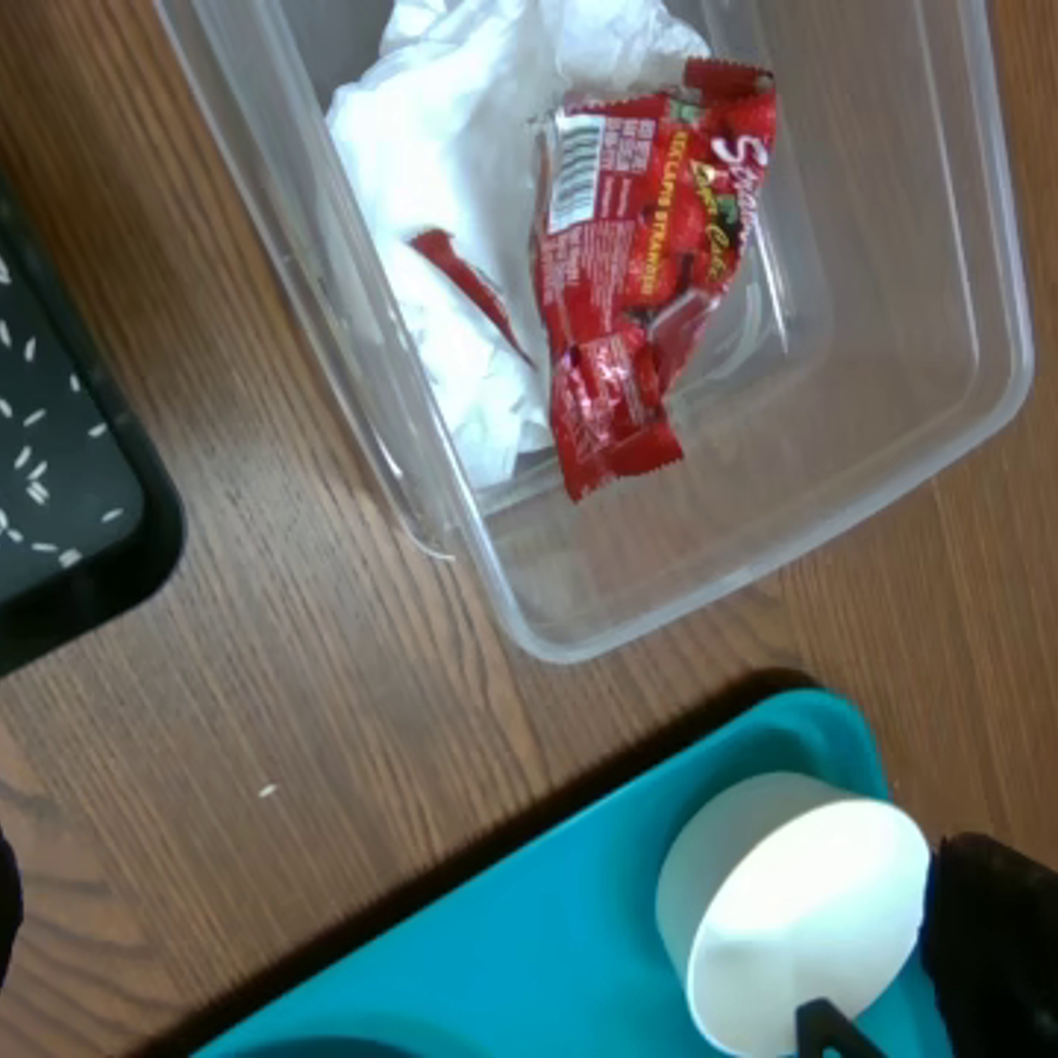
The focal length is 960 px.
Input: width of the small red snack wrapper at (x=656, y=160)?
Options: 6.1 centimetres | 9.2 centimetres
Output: 6.1 centimetres
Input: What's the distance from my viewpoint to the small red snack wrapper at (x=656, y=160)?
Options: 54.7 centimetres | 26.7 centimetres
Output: 26.7 centimetres
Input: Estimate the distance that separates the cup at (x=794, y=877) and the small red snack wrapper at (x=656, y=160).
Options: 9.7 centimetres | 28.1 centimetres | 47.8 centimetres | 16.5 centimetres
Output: 28.1 centimetres
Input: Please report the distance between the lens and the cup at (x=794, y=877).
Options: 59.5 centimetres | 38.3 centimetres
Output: 38.3 centimetres
